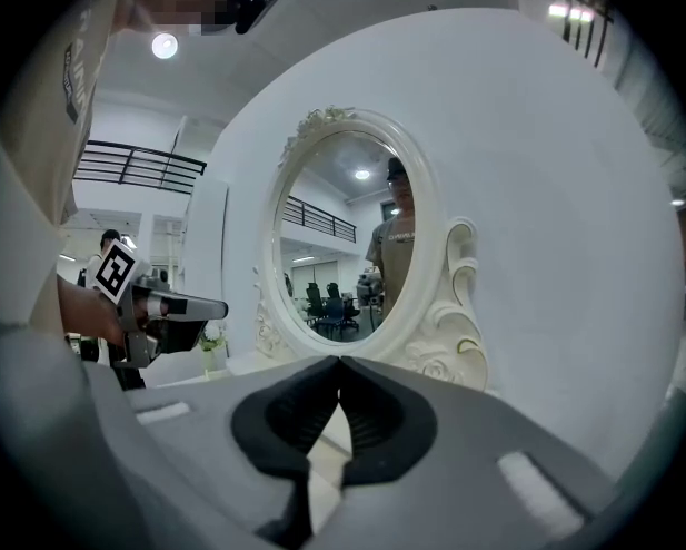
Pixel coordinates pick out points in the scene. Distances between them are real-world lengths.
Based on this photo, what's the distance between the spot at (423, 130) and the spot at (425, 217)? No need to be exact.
roughly 20 centimetres
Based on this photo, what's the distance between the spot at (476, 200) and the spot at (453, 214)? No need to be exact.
roughly 5 centimetres
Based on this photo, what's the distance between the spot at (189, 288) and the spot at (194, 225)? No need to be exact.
roughly 43 centimetres
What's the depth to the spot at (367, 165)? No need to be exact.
Looks like 36 centimetres.
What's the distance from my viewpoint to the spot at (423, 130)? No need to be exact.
26 centimetres from the camera.
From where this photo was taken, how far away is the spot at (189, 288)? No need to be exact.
Around 86 centimetres.
